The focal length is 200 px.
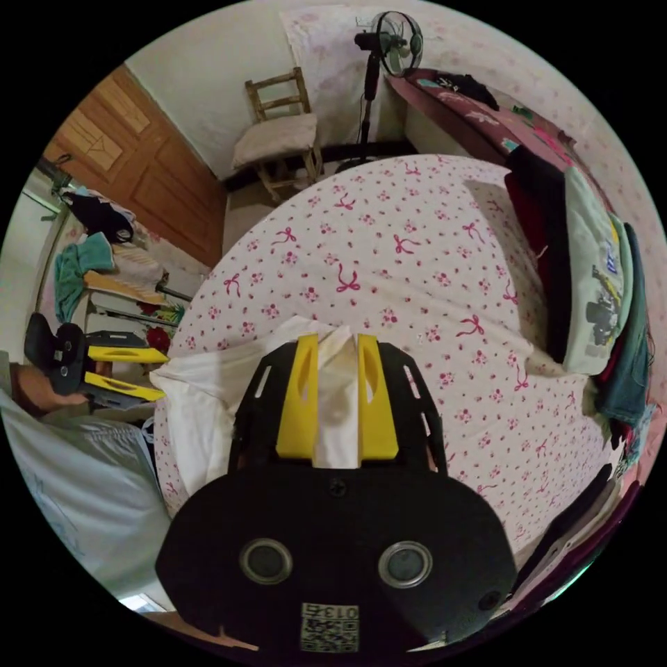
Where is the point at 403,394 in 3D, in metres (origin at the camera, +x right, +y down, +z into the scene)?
(0.029, 0.023, 0.079)

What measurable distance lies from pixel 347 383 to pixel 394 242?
0.500ft

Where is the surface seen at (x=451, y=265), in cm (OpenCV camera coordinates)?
(12.3, -7.8, 17.7)

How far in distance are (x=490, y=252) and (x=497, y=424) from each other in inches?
7.60

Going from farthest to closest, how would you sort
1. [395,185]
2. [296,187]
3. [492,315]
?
1. [296,187]
2. [395,185]
3. [492,315]

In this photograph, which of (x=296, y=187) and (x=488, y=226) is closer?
(x=488, y=226)

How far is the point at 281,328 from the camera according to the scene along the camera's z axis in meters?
0.184

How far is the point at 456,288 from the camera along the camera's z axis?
17.4cm

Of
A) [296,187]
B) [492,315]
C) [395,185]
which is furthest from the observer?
[296,187]

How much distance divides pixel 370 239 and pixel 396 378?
0.529ft

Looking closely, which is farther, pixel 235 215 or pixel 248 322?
pixel 235 215

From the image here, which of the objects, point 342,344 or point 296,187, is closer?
point 342,344

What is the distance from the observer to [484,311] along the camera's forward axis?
0.167m

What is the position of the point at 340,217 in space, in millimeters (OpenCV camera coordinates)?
(6, -139, 196)

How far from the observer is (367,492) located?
0.142 ft

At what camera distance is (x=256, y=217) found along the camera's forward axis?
3.238ft

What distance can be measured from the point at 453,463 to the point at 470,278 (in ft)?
0.634

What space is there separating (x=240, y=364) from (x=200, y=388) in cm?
6.7

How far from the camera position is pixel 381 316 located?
17.9 cm

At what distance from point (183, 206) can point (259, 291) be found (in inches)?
38.89

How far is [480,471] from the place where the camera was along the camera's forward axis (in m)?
0.149

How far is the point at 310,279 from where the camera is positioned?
191mm

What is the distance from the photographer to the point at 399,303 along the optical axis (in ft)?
0.585
